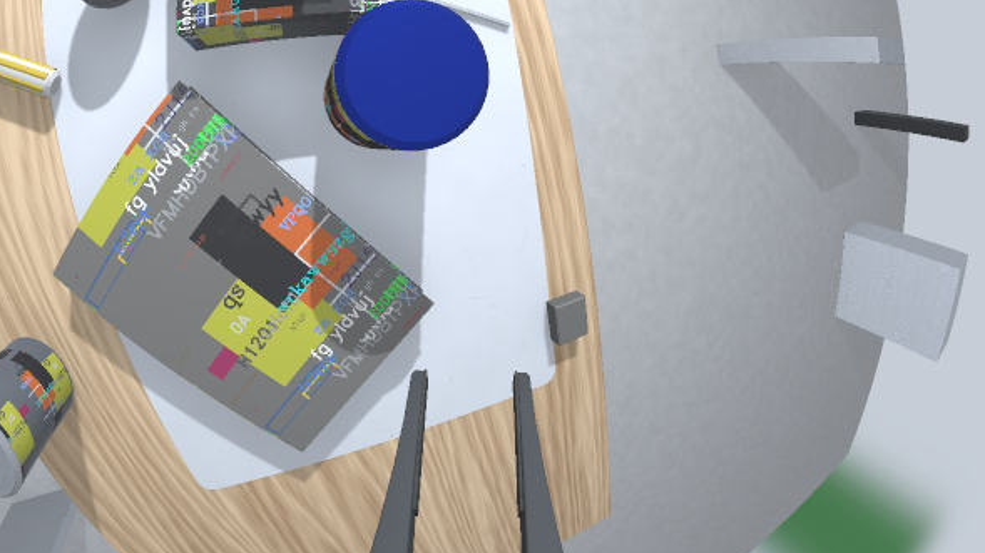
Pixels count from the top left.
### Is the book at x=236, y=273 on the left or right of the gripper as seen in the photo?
Left, I think.

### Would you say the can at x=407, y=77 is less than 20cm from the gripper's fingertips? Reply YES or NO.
YES.

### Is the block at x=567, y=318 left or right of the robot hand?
That's right.

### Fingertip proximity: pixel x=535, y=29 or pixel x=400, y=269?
It's pixel x=400, y=269.

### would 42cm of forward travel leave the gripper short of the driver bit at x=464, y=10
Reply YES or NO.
NO.

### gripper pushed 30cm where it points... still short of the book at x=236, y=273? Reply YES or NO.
NO.

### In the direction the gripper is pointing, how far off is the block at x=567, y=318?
Approx. 18.8cm.

